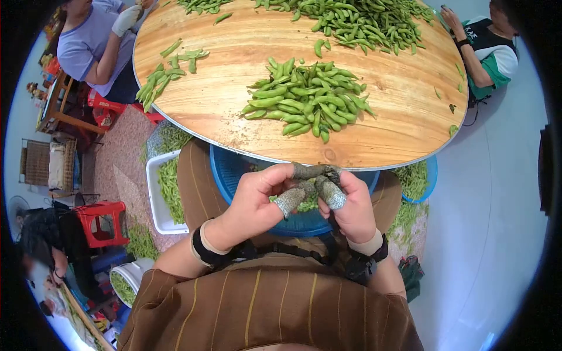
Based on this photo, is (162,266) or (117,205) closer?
(162,266)

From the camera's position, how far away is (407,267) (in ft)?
3.078

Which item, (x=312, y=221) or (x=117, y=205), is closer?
(x=312, y=221)

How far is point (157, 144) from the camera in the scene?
1041 millimetres

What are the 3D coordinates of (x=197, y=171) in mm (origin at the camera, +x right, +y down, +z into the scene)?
(-191, 1, 393)

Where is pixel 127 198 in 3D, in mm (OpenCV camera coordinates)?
(-1173, 220, 1020)

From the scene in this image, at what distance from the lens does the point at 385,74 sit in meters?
0.278

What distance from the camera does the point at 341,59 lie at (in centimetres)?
28.0

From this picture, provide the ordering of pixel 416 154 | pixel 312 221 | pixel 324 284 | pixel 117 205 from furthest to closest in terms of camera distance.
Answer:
pixel 117 205, pixel 312 221, pixel 416 154, pixel 324 284

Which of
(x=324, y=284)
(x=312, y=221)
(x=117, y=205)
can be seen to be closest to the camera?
(x=324, y=284)

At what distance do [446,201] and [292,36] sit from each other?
124.8 centimetres

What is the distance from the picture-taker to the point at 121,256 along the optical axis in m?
0.944

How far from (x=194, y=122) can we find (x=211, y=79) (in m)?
0.087

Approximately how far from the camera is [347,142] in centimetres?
26.9

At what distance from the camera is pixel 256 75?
11.07 inches

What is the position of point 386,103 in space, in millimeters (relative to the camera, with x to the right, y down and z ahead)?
(201, -125, 275)

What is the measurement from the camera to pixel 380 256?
225 mm

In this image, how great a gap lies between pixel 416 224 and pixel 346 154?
1.234 m

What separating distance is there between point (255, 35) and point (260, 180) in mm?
297

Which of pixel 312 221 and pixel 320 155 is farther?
pixel 312 221

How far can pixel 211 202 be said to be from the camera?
0.391 m

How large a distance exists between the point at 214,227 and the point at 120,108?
1664 mm

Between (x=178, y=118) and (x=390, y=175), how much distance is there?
490mm
